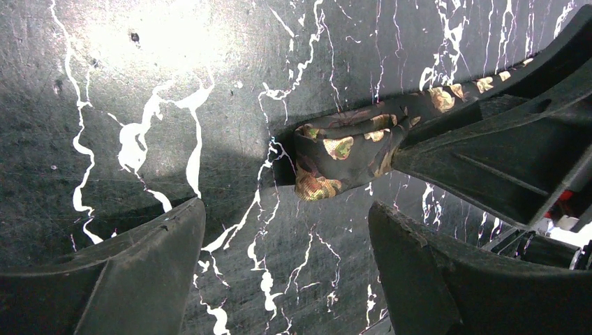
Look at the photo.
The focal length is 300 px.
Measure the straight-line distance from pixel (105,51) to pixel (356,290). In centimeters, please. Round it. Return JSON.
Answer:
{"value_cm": 23}
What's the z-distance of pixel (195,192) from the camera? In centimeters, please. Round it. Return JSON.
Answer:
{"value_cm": 15}
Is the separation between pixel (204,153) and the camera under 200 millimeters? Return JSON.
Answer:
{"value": true}
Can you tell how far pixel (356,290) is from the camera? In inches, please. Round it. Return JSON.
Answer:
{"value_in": 9}
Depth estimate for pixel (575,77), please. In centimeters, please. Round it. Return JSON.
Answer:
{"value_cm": 13}
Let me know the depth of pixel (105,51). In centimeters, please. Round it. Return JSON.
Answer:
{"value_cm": 12}
